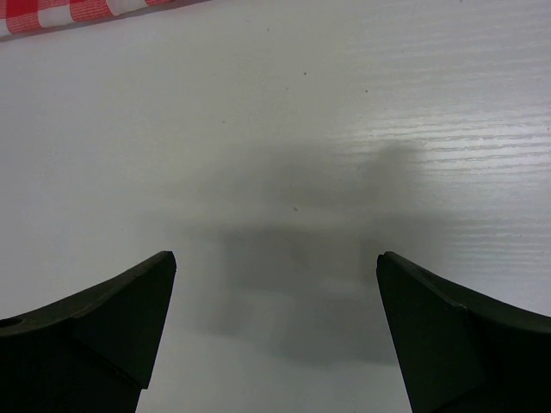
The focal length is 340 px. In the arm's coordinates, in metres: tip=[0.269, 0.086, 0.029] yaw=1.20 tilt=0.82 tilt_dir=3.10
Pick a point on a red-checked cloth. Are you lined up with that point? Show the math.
Red-checked cloth: pixel (40, 19)
Where the gripper would land if it went straight down: (303, 240)
Error right in the image ≈ -0.176 m
Error up in the image ≈ 0.141 m
Image right, in the arm's axes = (cos(yaw), sin(yaw)) = (cos(1.20), sin(1.20)) = (0.362, 0.932)
Image up, in the arm's axes = (-sin(yaw), cos(yaw)) = (-0.932, 0.362)
Move = error right × image right + error up × image up = -0.176 × (0.362, 0.932) + 0.141 × (-0.932, 0.362) = (-0.195, -0.113) m
Target = tip + move = (0.269, 0.086) + (-0.195, -0.113) = (0.074, -0.027) m
Length of the move = √((-0.195)² + (-0.113)²) = 0.225 m
Lined up (within 0.02 m)? 0.225 ≥ 0.02, so no
